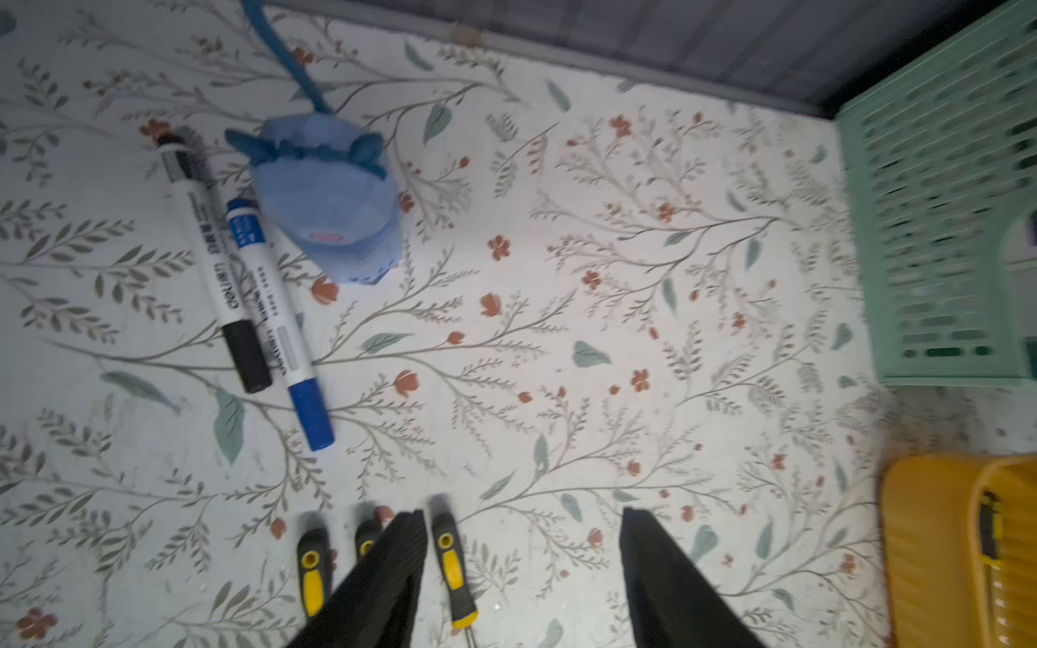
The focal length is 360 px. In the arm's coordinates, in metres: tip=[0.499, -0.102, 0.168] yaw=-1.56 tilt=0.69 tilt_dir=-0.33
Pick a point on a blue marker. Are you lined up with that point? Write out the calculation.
Blue marker: pixel (278, 325)
Spot straight below the gripper: (458, 447)
Error right in the image ≈ -0.103 m
Error up in the image ≈ 0.068 m
Image right, in the arm's axes = (cos(yaw), sin(yaw)) = (cos(-1.56), sin(-1.56)) = (0.011, -1.000)
Image up, in the arm's axes = (-sin(yaw), cos(yaw)) = (1.000, 0.011)
Move = error right · image right + error up · image up = -0.103 · (0.011, -1.000) + 0.068 · (1.000, 0.011) = (0.067, 0.104) m
Goal = tip + move = (0.499, -0.102) + (0.067, 0.104) = (0.566, 0.002) m
Length of the move = √(0.067² + 0.104²) = 0.124 m
Lined up (within 0.02 m)? 0.124 ≥ 0.02, so no
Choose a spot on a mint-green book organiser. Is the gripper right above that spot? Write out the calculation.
Mint-green book organiser: pixel (937, 133)
Spot straight below the gripper: (458, 447)
Error right in the image ≈ 0.370 m
Error up in the image ≈ 0.224 m
Image right, in the arm's axes = (cos(yaw), sin(yaw)) = (cos(-1.56), sin(-1.56)) = (0.011, -1.000)
Image up, in the arm's axes = (-sin(yaw), cos(yaw)) = (1.000, 0.011)
Move = error right · image right + error up · image up = 0.370 · (0.011, -1.000) + 0.224 · (1.000, 0.011) = (0.228, -0.368) m
Goal = tip + move = (0.499, -0.102) + (0.228, -0.368) = (0.727, -0.470) m
Length of the move = √(0.228² + (-0.368)²) = 0.433 m
Lined up (within 0.02 m)? 0.433 ≥ 0.02, so no
